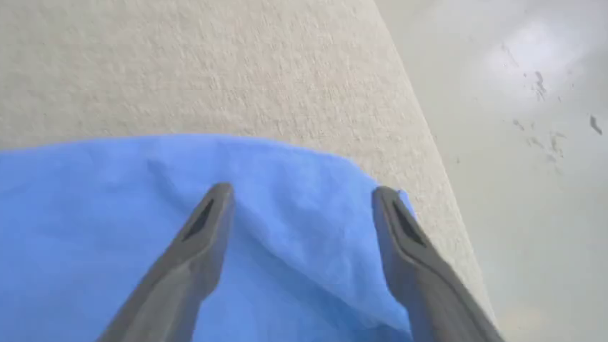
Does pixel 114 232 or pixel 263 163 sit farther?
pixel 263 163

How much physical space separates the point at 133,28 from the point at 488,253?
27.53 inches

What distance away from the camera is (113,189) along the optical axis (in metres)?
0.141

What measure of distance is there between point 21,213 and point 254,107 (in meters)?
0.117

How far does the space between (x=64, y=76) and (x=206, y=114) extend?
0.066 m

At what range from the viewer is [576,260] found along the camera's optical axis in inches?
29.09

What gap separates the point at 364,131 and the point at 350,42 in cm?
7.3

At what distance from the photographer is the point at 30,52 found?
0.493 ft

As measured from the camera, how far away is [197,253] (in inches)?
3.17

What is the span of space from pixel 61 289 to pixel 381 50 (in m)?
0.250

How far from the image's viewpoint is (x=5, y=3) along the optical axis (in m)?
0.154

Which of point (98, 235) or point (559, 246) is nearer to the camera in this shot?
point (98, 235)

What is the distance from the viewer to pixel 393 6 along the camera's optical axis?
0.826 m

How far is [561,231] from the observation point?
0.755 meters

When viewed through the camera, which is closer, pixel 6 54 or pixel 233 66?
pixel 6 54

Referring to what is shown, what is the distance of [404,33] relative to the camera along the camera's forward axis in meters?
0.803

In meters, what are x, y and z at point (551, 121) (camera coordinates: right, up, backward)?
(0.608, 0.122, -0.874)

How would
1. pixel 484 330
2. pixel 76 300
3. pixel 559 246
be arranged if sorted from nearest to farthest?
pixel 484 330 → pixel 76 300 → pixel 559 246

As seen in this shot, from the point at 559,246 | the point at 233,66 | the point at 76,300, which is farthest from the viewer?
the point at 559,246

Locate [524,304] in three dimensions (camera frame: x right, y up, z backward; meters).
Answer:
(0.404, -0.246, -0.658)

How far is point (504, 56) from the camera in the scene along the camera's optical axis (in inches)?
35.43

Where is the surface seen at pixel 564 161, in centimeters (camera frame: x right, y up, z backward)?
(61.2, 2.1, -83.7)

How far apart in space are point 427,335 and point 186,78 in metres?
0.163
